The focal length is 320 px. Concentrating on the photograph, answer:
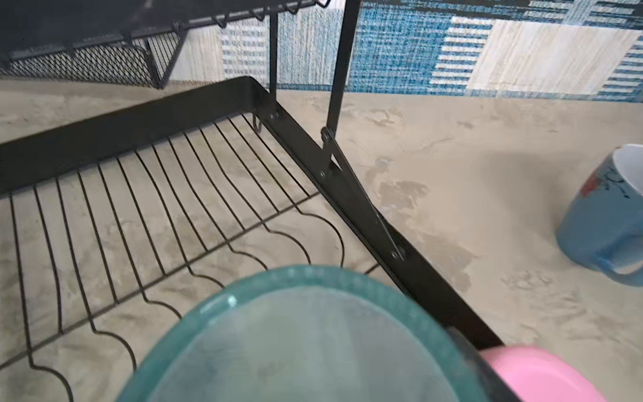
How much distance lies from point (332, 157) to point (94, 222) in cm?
22.0

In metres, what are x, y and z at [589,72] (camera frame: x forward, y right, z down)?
(0.510, 0.452, -0.204)

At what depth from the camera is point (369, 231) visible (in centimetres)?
29.5

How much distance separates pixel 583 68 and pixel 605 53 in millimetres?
33

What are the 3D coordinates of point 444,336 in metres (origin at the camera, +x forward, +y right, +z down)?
(0.076, 0.029, 0.029)

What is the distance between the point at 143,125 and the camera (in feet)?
1.083

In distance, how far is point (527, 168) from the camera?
0.400 metres

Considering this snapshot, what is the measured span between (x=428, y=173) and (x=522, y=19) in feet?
0.936

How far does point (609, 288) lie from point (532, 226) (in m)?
0.080

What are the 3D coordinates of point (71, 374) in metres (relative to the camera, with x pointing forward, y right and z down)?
(0.222, -0.166, 0.107)

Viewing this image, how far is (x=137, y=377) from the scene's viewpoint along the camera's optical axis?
78 millimetres

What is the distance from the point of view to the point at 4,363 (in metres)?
0.220

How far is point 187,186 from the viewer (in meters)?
0.323

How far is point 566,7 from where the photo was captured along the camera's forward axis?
43.4cm

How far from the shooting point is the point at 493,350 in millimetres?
148

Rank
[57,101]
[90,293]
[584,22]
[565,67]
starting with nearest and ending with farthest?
[90,293] < [57,101] < [584,22] < [565,67]

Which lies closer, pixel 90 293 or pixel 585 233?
pixel 90 293

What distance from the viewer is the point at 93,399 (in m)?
0.217

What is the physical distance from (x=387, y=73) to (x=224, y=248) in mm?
364

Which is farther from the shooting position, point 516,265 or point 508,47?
point 508,47

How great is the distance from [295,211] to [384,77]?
29.4 centimetres

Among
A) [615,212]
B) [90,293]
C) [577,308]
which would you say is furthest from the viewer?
[577,308]

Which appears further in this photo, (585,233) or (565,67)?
(565,67)
